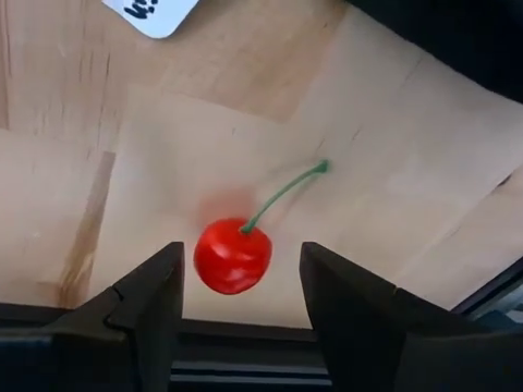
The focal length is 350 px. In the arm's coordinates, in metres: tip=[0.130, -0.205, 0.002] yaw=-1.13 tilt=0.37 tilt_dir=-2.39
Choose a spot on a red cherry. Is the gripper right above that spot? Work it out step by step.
Red cherry: pixel (232, 250)
Spot straight below the gripper: (247, 251)
Offset right in the image ≈ -0.004 m
Offset up in the image ≈ 0.001 m
Image right, in the arm's axes = (cos(yaw), sin(yaw)) = (cos(-1.13), sin(-1.13)) = (0.427, -0.904)
Image up, in the arm's axes = (-sin(yaw), cos(yaw)) = (0.904, 0.427)
Move = offset right × image right + offset up × image up = -0.004 × (0.427, -0.904) + 0.001 × (0.904, 0.427) = (-0.001, 0.004) m
Target = tip + move = (0.130, -0.205) + (-0.001, 0.004) = (0.129, -0.201) m
Distance to move = √((-0.001)² + 0.004²) = 0.004 m
Lined up (within 0.02 m)? 0.004 < 0.02, so yes
